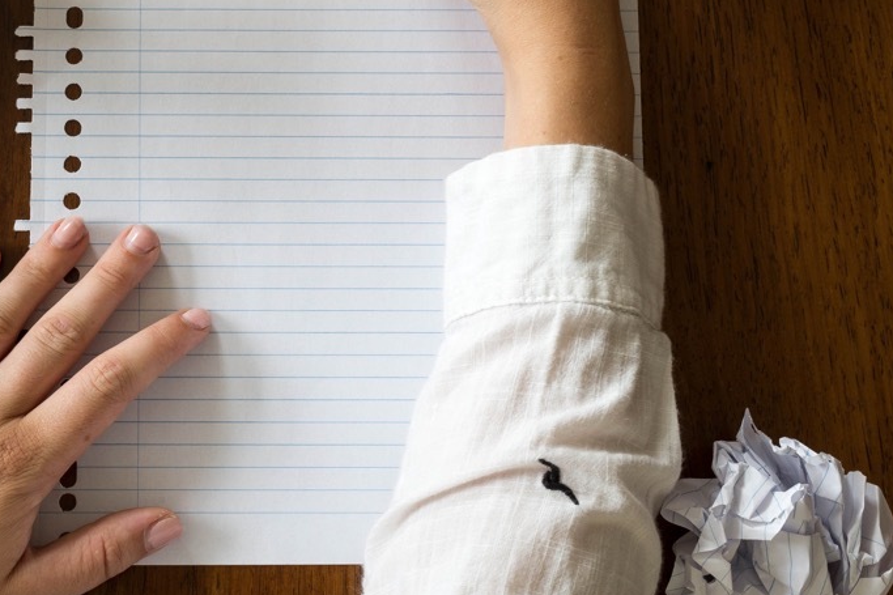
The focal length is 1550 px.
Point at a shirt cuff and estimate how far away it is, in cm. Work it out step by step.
Position in the image: (553, 233)
Endpoints: (449, 230), (660, 234)
Span in pixels = √((660 - 449)² + (234 - 230)²) = 211 px
True span ≈ 6.9 cm
Depth = focal length · true span / span in pixels = 1550 · 6.9 / 211 = 50.7 cm
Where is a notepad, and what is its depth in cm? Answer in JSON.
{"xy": [251, 113], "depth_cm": 55.0}
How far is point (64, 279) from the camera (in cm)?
54.3
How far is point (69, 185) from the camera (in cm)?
54.6
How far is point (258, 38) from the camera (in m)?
0.554
